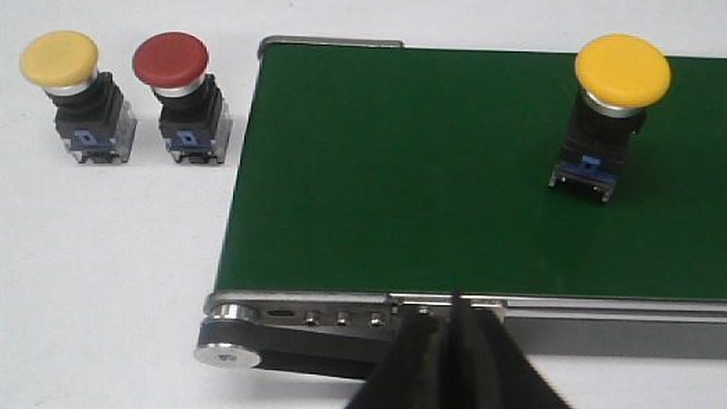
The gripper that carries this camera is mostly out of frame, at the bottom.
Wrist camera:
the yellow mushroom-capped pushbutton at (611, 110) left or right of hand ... right
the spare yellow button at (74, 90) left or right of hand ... left
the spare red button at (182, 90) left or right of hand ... left
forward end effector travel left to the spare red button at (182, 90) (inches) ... 10.4
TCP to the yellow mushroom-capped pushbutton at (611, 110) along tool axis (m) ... 0.185
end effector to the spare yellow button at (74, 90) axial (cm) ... 26.5
